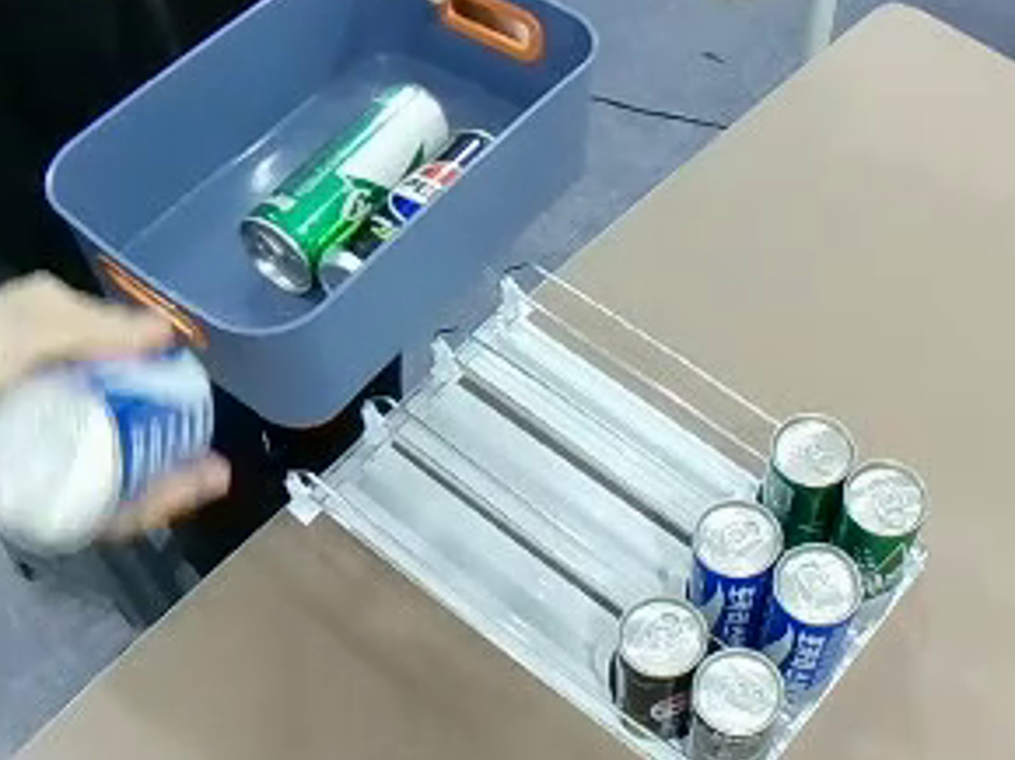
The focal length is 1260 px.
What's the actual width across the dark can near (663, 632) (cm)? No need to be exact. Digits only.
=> 5
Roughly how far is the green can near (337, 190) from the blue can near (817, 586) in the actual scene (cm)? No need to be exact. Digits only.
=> 34
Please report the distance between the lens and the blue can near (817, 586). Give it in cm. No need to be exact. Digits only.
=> 70
